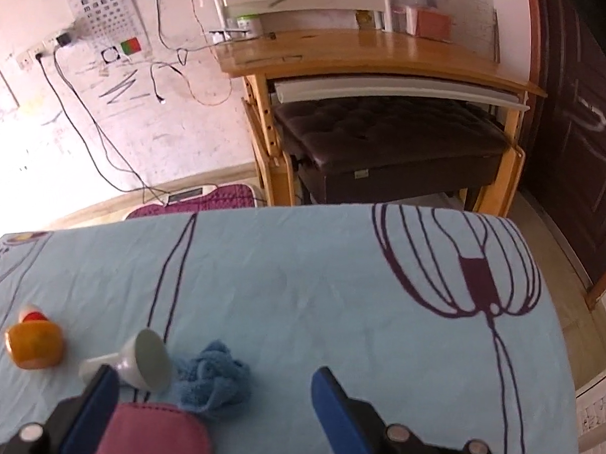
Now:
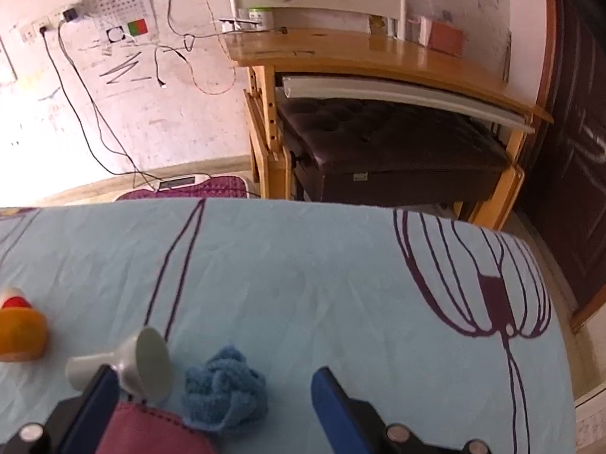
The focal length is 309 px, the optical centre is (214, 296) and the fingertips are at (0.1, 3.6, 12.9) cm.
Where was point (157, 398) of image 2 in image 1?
[158, 391]
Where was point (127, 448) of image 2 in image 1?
[129, 436]
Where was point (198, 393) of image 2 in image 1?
[187, 380]
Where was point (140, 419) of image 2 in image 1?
[142, 410]
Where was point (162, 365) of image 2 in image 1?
[162, 362]
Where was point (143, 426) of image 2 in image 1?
[144, 415]
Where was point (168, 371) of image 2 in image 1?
[167, 367]
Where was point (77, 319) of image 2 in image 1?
[89, 328]
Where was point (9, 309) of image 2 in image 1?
[29, 322]
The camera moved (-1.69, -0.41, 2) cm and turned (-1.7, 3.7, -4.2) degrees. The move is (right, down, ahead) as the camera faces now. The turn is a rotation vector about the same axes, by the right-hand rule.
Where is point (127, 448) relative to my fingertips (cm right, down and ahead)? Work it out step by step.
Same point in image 1: (129, 436)
Lens distortion: too large to triangulate
Estimated depth ≈ 11.3 cm
Right of the camera ≈ -3.6 cm
Down from the camera ≈ 6.3 cm
From the fingertips = (right, down, depth) - fingertips = (-3.6, 6.3, 11.3) - (0.1, 3.6, 12.9) = (-3.7, 2.7, -1.6) cm
Between the fingers? no
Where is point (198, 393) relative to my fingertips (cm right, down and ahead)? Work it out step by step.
Same point in image 1: (187, 380)
Lens distortion: small
Without the rotation = (187, 380) rotated by (1.7, -3.7, 4.2) degrees = (161, 368)
Shift in x = 161 - 198 = -37 px
Pixels from centre = 161 - 214 = -53 px
Depth = (focal length · move right - pixels from centre · move ahead) / shift = (309 · (-1.69) - (-53) · 2) / (-37) = (-522.21 - (-106)) / (-37) = -416.21 / (-37) = 11.2 cm
Right of the camera ≈ -0.6 cm
Down from the camera ≈ 3.7 cm
From the fingertips = (right, down, depth) - fingertips = (-0.6, 3.7, 11.2) - (0.1, 3.6, 12.9) = (-0.7, 0.1, -1.7) cm
Between the fingers? yes
